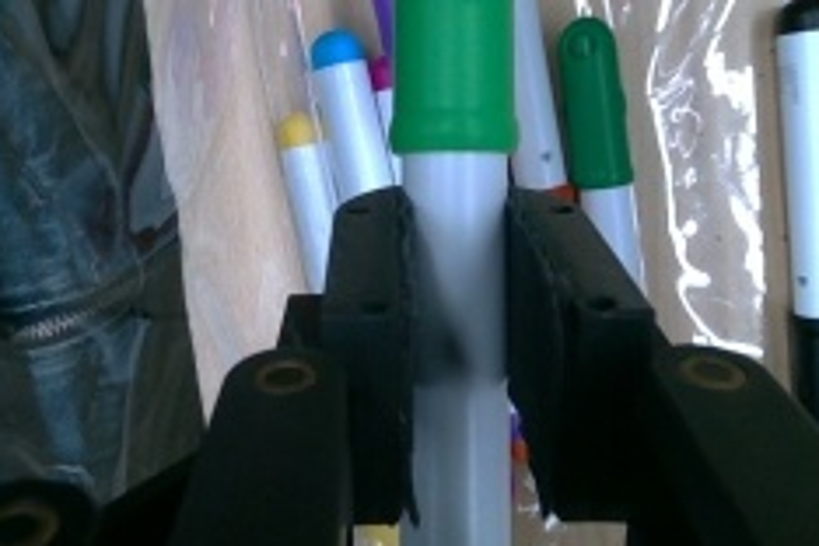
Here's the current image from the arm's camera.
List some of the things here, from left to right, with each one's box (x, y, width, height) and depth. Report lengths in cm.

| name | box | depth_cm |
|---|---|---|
| yellow marker | [276, 112, 60, 182] | 21.4 |
| blue marker | [312, 28, 80, 175] | 20.8 |

